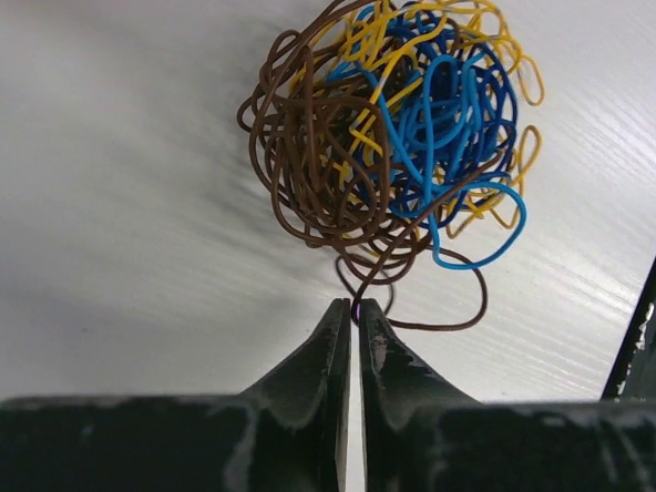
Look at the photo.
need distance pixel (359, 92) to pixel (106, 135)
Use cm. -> 8.2
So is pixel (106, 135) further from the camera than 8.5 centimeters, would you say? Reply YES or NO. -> YES
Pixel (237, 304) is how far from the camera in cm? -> 17.3
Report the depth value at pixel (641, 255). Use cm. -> 23.0
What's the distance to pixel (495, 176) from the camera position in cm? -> 15.7
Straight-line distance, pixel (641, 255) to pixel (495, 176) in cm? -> 12.9
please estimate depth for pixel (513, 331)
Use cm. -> 21.0
